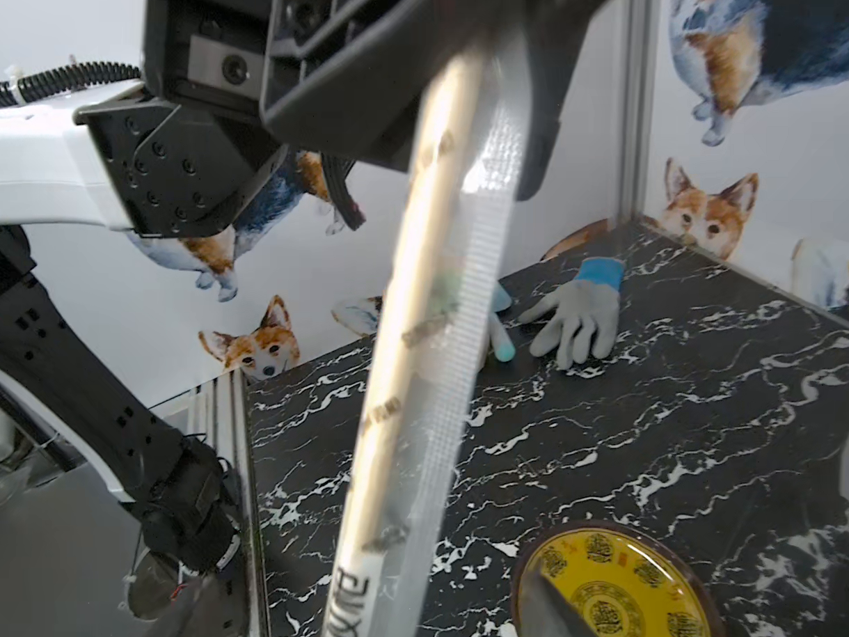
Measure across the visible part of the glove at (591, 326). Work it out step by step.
Actual size ≈ 11.6 cm
Edge pixels: (558, 287), (611, 349)
Apparent size = √((611 - 558)² + (349 - 287)²) = 82 px
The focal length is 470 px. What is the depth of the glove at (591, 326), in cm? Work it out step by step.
Depth = focal length · actual size / apparent size = 470 · 11.6 / 82 = 66.5 cm
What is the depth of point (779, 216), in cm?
59.7
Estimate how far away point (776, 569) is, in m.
0.379
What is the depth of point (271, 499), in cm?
57.6
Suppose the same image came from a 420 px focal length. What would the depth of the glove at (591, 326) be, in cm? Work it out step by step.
Depth = focal length · actual size / apparent size = 420 · 11.6 / 82 = 59.4 cm
